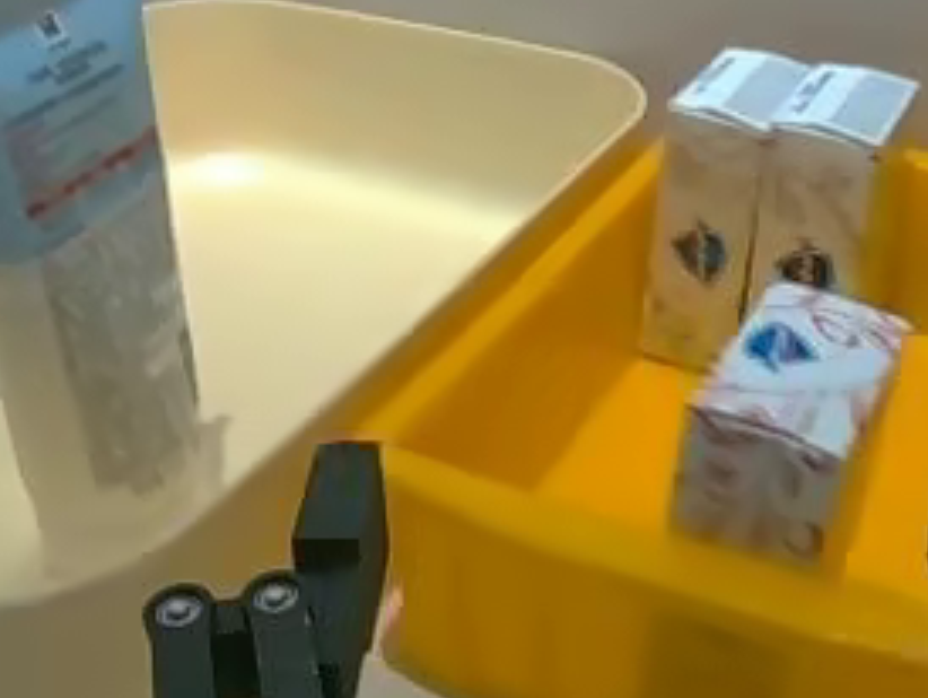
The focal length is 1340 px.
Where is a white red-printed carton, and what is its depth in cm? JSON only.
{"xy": [784, 411], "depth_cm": 28.0}
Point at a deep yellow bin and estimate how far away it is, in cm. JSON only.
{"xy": [587, 625], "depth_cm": 31.0}
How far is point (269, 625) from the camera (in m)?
0.148
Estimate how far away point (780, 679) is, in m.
0.292
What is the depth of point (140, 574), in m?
0.276
